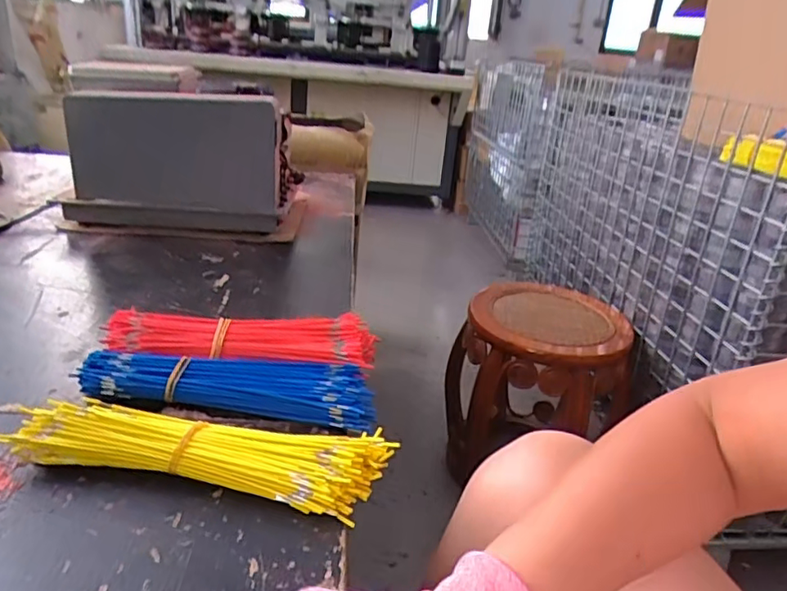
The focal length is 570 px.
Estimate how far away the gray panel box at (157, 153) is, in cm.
84.7
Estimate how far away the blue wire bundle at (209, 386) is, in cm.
50.7
